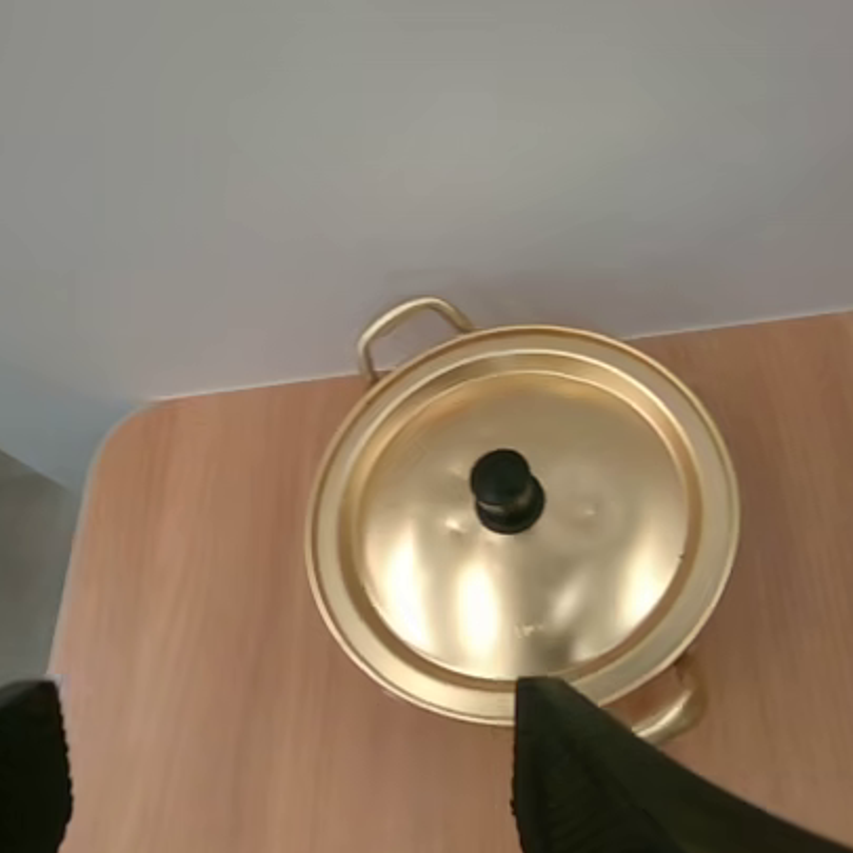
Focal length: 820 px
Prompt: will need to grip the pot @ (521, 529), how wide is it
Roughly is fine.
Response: 17 cm

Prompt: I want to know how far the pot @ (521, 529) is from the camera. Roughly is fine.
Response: 32 cm

